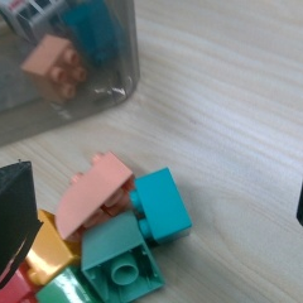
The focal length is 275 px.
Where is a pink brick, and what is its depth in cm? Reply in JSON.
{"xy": [54, 67], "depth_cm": 17.8}
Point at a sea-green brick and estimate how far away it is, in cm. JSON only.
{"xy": [119, 256], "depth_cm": 13.5}
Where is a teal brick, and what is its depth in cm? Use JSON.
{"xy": [162, 205], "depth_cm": 13.4}
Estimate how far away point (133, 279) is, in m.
0.137
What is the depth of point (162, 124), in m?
0.187
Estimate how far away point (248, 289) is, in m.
0.142
